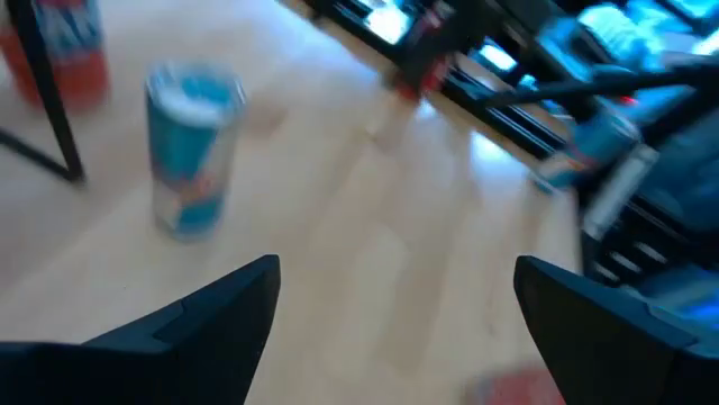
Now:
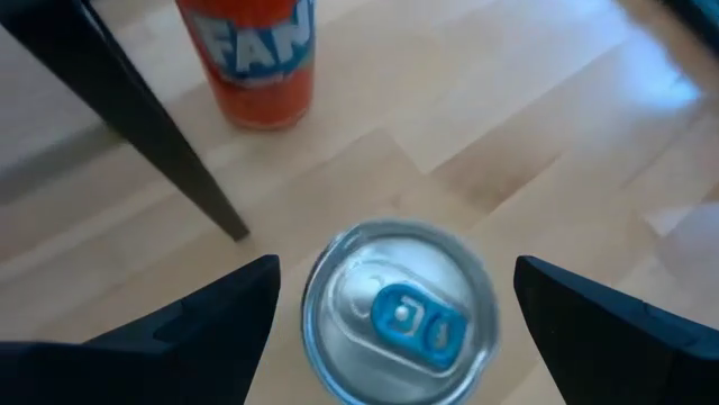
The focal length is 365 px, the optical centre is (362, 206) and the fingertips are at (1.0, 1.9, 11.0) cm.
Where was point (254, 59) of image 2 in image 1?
[62, 32]
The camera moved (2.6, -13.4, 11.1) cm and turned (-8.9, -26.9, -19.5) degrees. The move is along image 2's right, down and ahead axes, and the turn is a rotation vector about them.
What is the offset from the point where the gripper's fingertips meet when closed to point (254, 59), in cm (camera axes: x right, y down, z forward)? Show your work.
Same point in image 1: (62, 32)
Lens distortion: small
With the camera's turn undone = (62, 32) rotated by (8.9, 26.9, 19.5) degrees = (334, -57)
Parallax in y = -57 − 59 = -116 px
Pixels from centre = -57 − 206 = -263 px
Depth = (focal length × move down − pixels from centre × move ahead) ÷ parallax = (365 × (-13.4) − (-263) × 11.1) ÷ (-116) = (-4891 − (-2919.3)) ÷ (-116) = -1971.7 ÷ (-116) = 17.0 cm
Right of the camera = (x − centre x) × depth ÷ focal length = (254 − 362) × 17.0 ÷ 365 = -5.0 cm
Down from the camera = (y − centre y) × depth ÷ focal length = (59 − 206) × 17.0 ÷ 365 = -6.8 cm
Offset = (right, down, depth) − fingertips = (-5.0, -6.8, 17.0) − (1.0, 1.9, 11.0) = (-6.0, -8.7, 6.0) cm
Between the fingers? no
